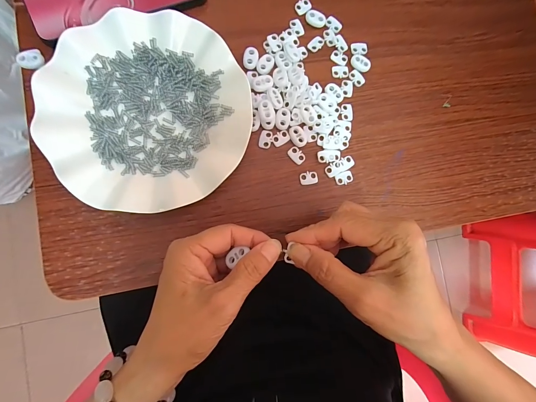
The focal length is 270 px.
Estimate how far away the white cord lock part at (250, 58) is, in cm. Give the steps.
Endpoints: (250, 46), (250, 69)
True size ~ 2.4 cm
Size in the image = 69 - 46 = 23 px
Depth = focal length * true size / size in the image = 270 * 2.4 / 23 = 28.2 cm
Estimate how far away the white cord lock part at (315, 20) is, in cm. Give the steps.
Endpoints: (305, 18), (326, 18)
True size ~ 2.3 cm
Size in the image = 326 - 305 = 21 px
Depth = focal length * true size / size in the image = 270 * 2.3 / 21 = 29.6 cm
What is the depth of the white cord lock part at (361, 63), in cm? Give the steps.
Endpoints: (351, 57), (370, 68)
True size ~ 2.4 cm
Size in the image = sqrt((370 - 351)**2 + (68 - 57)**2) = 22 px
Depth = focal length * true size / size in the image = 270 * 2.4 / 22 = 29.5 cm
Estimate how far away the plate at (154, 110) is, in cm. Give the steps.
Endpoints: (30, 124), (251, 124)
True size ~ 20.8 cm
Size in the image = 251 - 30 = 221 px
Depth = focal length * true size / size in the image = 270 * 20.8 / 221 = 25.4 cm
